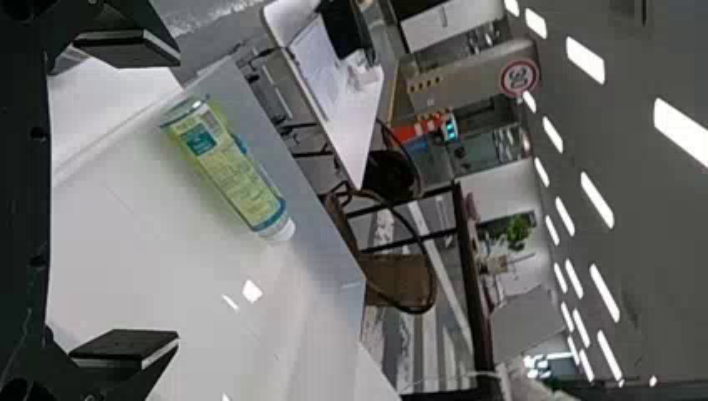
### Seen from the camera, which is farther off, the spot at (580,65) or the spot at (227,234)?
the spot at (580,65)

### Compared with the spot at (212,286), is the spot at (653,39) closer to the camera?
no

### Along the viewing direction, how far away is the spot at (264,174)?
39.5 cm

### Determine the distance from the spot at (264,174) to the spot at (580,65).
582.5 cm

### i need the depth for the spot at (348,167)
115.1 cm

### Tell me how far into the scene the spot at (80,194) sits, measured from the camera.
26.2 cm

### From the spot at (227,234), how far is the spot at (348,167)?
77.9 cm

### What distance separates the spot at (80,194) from the spot at (212,286)?
14.3 cm

